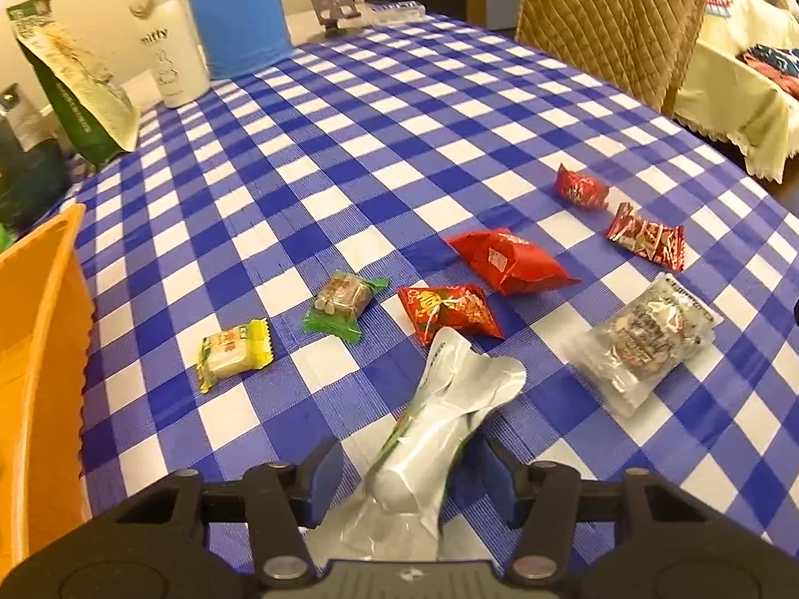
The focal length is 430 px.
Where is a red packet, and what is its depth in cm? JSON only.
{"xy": [508, 263], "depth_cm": 19.9}
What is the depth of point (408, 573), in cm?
6.0
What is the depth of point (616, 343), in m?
0.178
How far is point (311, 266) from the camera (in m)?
0.241
